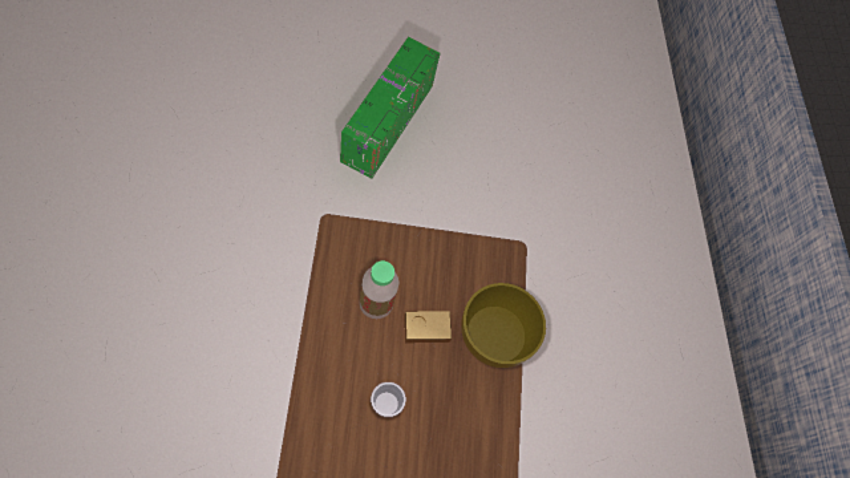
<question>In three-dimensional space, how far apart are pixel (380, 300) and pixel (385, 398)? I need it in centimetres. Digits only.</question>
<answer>13.6</answer>
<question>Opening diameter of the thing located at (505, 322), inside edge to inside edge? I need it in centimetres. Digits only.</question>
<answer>10.8</answer>
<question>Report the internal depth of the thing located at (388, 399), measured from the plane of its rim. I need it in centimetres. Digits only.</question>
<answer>2.9</answer>
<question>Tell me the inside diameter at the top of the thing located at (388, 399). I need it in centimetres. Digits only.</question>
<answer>4.0</answer>
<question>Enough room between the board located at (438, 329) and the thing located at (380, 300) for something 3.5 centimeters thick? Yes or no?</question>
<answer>No</answer>
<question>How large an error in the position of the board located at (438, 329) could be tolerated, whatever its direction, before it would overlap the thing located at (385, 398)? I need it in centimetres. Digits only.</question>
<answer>7.1</answer>
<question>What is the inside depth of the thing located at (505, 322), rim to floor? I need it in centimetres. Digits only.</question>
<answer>5.5</answer>
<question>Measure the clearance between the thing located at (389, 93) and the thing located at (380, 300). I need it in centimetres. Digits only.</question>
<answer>17.7</answer>
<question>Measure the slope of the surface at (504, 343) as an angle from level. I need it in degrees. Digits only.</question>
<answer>0</answer>
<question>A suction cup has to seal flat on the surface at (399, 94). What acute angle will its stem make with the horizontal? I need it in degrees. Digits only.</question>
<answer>90</answer>
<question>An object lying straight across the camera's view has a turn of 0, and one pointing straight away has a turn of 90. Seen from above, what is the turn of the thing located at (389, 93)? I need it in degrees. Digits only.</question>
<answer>62</answer>
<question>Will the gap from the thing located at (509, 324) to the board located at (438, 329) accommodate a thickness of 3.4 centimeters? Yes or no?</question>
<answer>No</answer>
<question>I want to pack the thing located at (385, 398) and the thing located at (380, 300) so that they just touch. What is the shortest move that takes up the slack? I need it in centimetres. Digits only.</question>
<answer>10.0</answer>
